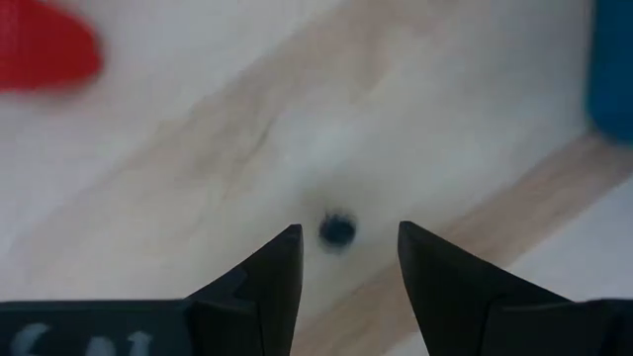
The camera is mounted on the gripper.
Measured at the fingertips, my distance to the red strawberry at pixel 49,52 is 5 inches.
